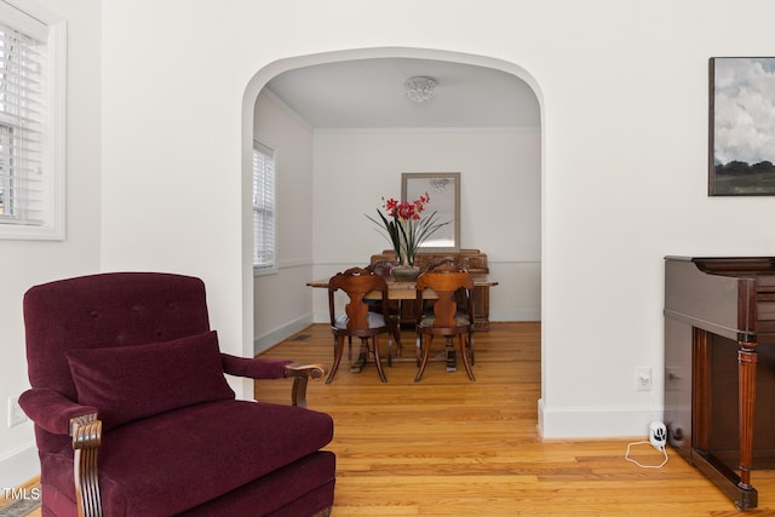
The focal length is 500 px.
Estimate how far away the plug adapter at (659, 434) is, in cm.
265.2
